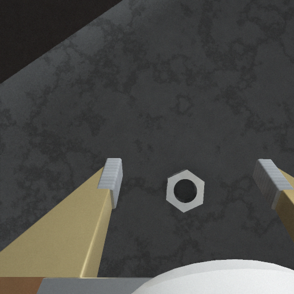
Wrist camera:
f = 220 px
Report the distance the nut at (191,200) lies ahead of the fingertips along the gripper's heading.
(A) 16 mm
(B) 76 mm
(C) 35 mm
(B) 76 mm
For the tool to point directly at the nut at (191,200), does it move up or down in the camera picture?
(A) up
(B) down
(B) down
Tell me whether the nut at (191,200) sits left of the fingers.
(A) Yes
(B) No
(B) No
